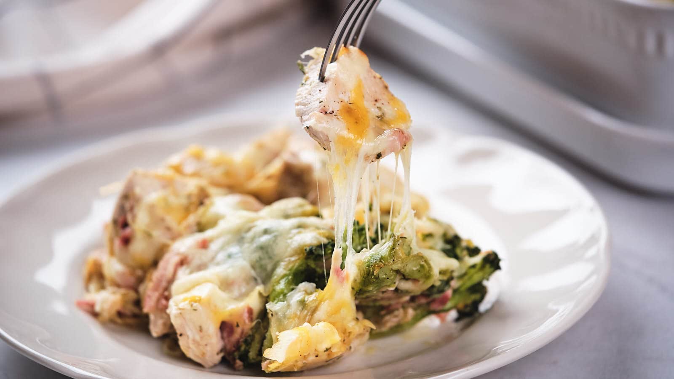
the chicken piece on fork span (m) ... 0.05
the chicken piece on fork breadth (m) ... 0.03
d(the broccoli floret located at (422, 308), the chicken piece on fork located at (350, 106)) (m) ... 0.10
